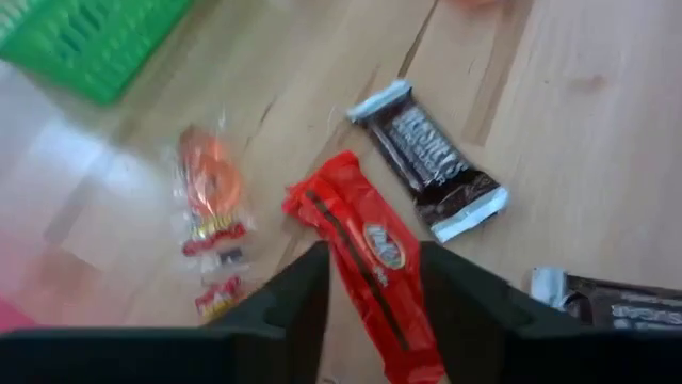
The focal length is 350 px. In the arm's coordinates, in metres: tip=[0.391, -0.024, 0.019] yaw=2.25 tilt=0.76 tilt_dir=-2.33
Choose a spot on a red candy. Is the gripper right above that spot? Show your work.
Red candy: pixel (368, 271)
Where the gripper would land: (377, 260)
Error right in the picture ≈ -0.003 m
Error up in the picture ≈ -0.003 m
Picture right, in the arm's axes = (cos(yaw), sin(yaw)) = (cos(2.25), sin(2.25)) = (-0.628, 0.778)
Picture up, in the arm's axes = (-sin(yaw), cos(yaw)) = (-0.778, -0.628)
Move = error right × picture right + error up × picture up = -0.003 × (-0.628, 0.778) + (-0.003) × (-0.778, -0.628) = (0.004, 0.000) m
Goal = tip + move = (0.391, -0.024) + (0.004, 0.000) = (0.395, -0.024) m
Distance to move = √(0.004² + 0.000²) = 0.004 m
Lined up (within 0.02 m)? 0.004 < 0.02, so yes
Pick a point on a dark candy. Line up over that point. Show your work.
Dark candy: pixel (428, 160)
Where the gripper would land: (377, 260)
Error right in the picture ≈ 0.023 m
Error up in the picture ≈ 0.042 m
Picture right, in the arm's axes = (cos(yaw), sin(yaw)) = (cos(2.25), sin(2.25)) = (-0.628, 0.778)
Picture up, in the arm's axes = (-sin(yaw), cos(yaw)) = (-0.778, -0.628)
Move = error right × picture right + error up × picture up = 0.023 × (-0.628, 0.778) + 0.042 × (-0.778, -0.628) = (-0.047, -0.008) m
Goal = tip + move = (0.391, -0.024) + (-0.047, -0.008) = (0.344, -0.032) m
Distance to move = √((-0.047)² + (-0.008)²) = 0.048 m
Lined up to begin with (within 0.02 m)? 0.048 ≥ 0.02, so no
